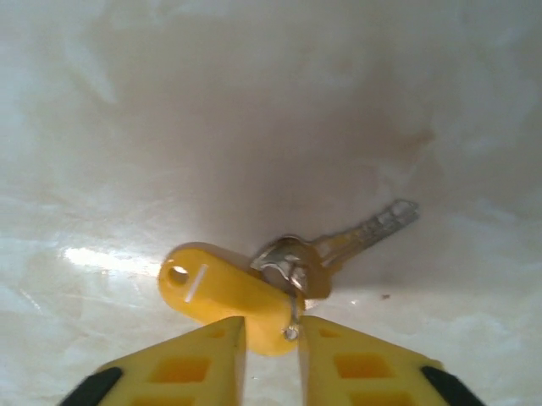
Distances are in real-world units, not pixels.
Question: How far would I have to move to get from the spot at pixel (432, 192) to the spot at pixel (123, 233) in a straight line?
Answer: 9 cm

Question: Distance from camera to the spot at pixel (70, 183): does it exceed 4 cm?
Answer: yes

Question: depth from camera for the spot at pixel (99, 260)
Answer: 11 cm

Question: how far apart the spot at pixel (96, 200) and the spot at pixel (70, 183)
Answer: 1 cm

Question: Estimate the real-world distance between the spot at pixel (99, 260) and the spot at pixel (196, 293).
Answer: 3 cm

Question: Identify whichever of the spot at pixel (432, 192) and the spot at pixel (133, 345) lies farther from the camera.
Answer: the spot at pixel (133, 345)

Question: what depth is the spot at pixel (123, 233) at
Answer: 10 cm

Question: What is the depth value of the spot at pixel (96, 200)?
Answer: 10 cm

